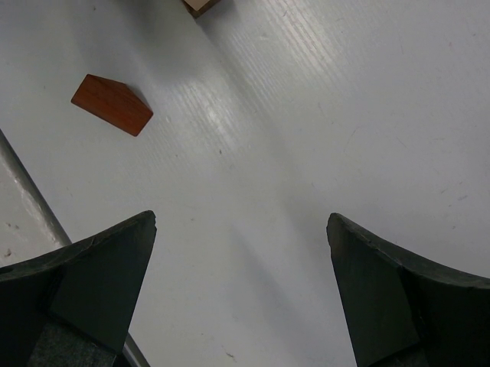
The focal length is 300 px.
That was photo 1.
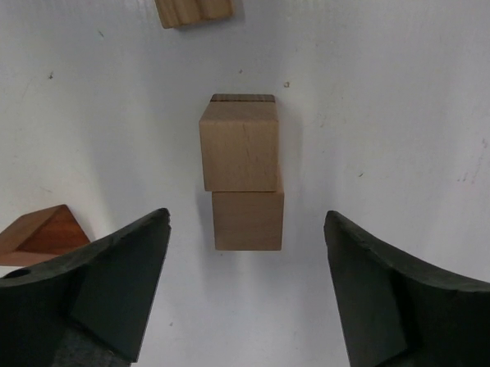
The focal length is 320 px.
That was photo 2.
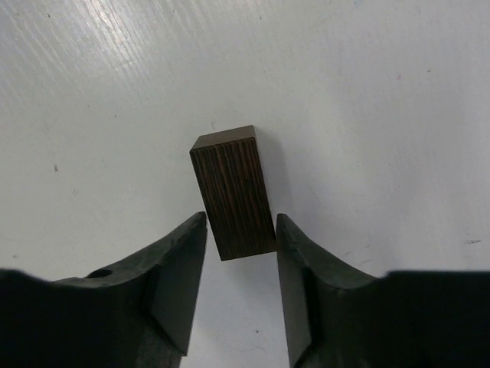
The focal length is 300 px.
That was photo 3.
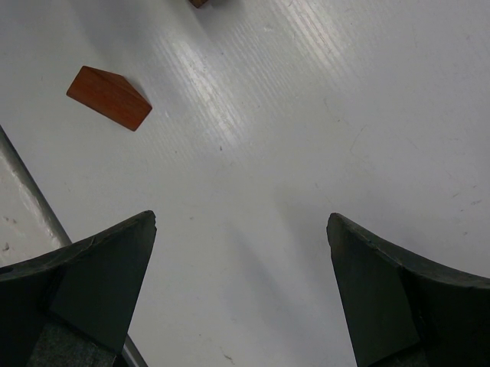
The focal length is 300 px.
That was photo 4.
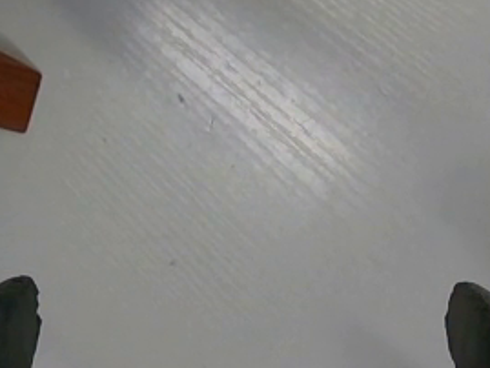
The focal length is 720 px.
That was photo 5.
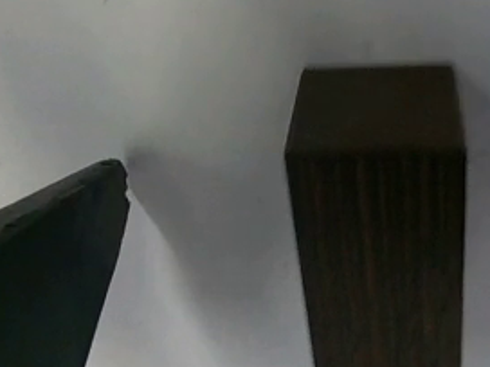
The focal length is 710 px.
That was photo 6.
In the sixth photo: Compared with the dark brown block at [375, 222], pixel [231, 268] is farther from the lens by 5.3 cm.
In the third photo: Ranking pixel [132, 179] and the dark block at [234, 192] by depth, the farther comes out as pixel [132, 179].
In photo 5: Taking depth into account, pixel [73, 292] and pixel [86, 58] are 10.4 cm apart.
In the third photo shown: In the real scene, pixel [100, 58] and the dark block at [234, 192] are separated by 9.0 cm, point to point.
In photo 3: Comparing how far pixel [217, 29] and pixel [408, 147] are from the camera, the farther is pixel [408, 147].
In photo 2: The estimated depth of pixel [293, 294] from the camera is 21.7 cm.
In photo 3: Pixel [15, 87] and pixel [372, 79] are 17.6 cm apart.
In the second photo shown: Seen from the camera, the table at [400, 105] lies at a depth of 15.5 cm.
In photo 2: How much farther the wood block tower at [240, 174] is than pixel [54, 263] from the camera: 4.0 cm.
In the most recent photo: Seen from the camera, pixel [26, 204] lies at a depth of 12.3 cm.
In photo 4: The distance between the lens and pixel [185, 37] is 24.1 cm.
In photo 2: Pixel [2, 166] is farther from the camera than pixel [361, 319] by 8.2 cm.
